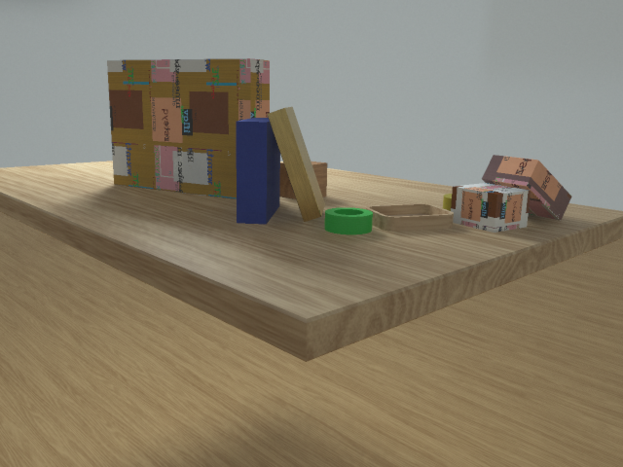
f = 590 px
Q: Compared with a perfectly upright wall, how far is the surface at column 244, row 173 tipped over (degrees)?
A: 0
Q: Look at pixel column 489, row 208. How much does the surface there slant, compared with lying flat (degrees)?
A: 90
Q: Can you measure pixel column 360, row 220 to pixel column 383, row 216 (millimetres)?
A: 35
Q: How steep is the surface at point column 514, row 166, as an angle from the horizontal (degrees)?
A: 58
